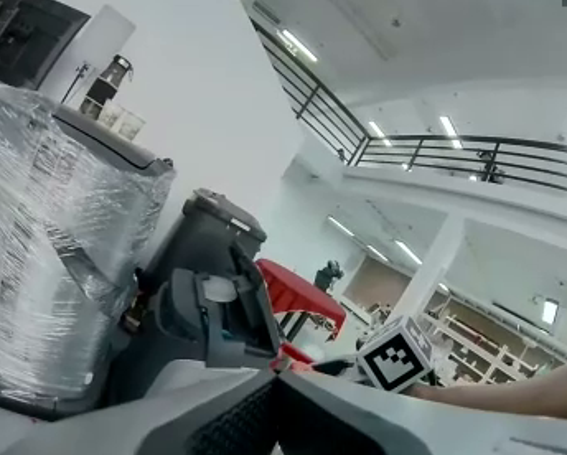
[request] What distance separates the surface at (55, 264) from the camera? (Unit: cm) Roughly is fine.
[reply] 50
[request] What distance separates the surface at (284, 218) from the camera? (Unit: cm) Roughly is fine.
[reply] 582
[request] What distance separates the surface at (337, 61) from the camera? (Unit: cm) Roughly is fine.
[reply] 630
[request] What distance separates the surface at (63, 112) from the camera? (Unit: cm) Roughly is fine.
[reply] 47
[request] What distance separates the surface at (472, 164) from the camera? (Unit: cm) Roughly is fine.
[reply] 330
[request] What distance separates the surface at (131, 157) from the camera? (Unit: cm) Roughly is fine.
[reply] 59
